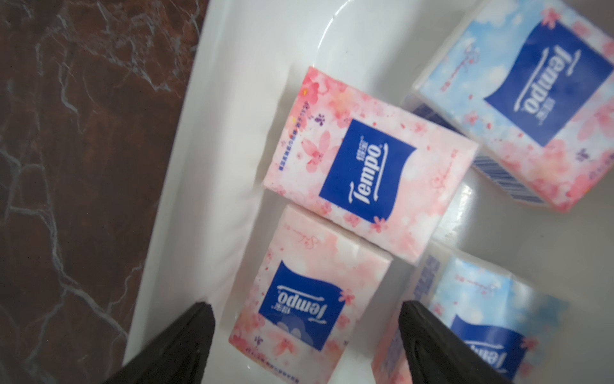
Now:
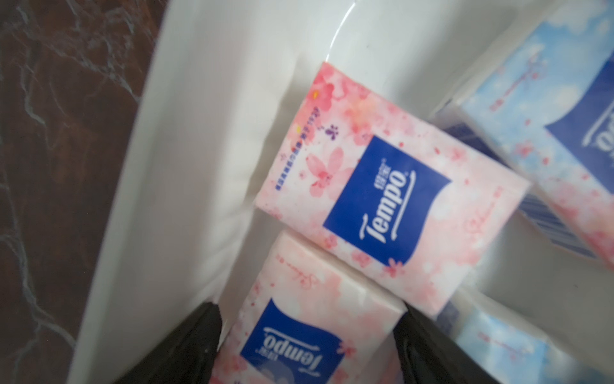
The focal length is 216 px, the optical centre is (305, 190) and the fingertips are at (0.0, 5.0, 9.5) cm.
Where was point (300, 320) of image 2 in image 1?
[306, 275]
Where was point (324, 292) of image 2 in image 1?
[324, 250]
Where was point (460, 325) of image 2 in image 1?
[440, 272]
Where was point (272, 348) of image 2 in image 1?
[285, 302]
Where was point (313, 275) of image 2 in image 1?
[315, 236]
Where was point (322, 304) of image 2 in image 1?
[323, 260]
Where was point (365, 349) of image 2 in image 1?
[361, 295]
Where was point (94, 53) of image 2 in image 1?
[121, 51]
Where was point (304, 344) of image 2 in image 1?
[311, 296]
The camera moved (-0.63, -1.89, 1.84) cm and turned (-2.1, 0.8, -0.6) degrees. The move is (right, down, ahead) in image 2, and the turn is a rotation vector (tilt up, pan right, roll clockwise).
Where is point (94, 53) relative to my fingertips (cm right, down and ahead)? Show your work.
In image 1: (121, 51)
Lens distortion: small
Without the rotation = (121, 51) rotated by (2.1, -0.8, 0.6) degrees = (113, 36)
Disparity in x = 113 - 94 = 19 px
Pixels from centre = 113 - 305 = -192 px
Depth = (focal length * move right - pixels from centre * move ahead) / disparity = (216 * (-0.63) - (-192) * 1.84) / 19 = (-136.08 - (-353.28)) / 19 = 217.2 / 19 = 11.4 cm
Right of the camera ~ -11.2 cm
Down from the camera ~ -6.8 cm
Offset = (right, down, depth) - fingertips = (-11.2, -6.8, 11.4) - (0.0, 5.0, 9.5) = (-11.2, -11.8, 1.9) cm
Between the fingers? no
